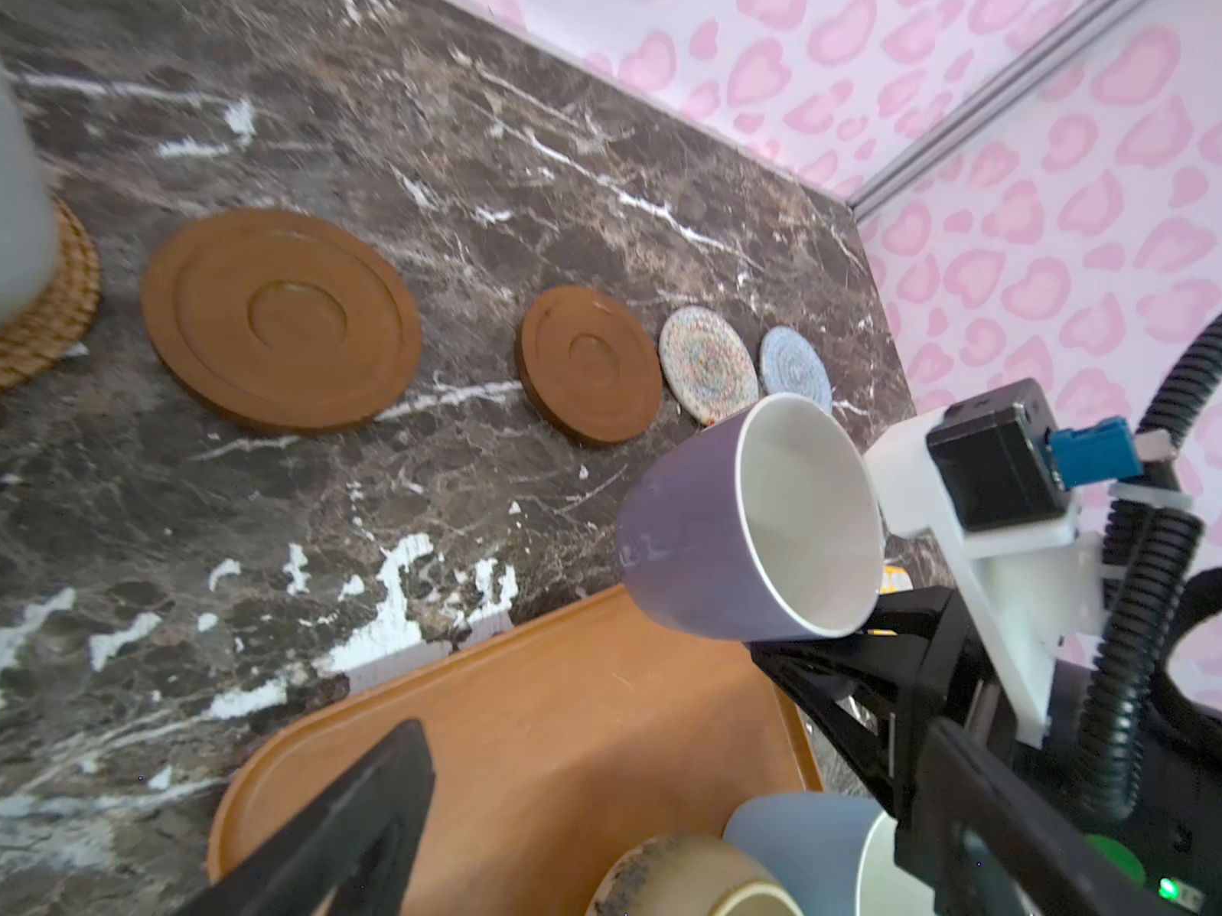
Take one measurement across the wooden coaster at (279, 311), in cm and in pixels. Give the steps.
True size ≈ 10.8 cm
Edge pixels: (279, 431), (284, 212)
Apparent size = sqrt((284 - 279)^2 + (431 - 212)^2) = 219 px
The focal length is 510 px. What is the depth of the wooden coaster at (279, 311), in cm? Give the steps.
Depth = focal length * true size / apparent size = 510 * 10.8 / 219 = 25.2 cm
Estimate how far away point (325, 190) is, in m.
0.287
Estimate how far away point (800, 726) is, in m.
0.368
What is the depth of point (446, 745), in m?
0.241
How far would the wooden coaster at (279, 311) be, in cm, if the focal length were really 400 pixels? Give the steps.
Depth = focal length * true size / apparent size = 400 * 10.8 / 219 = 19.7 cm
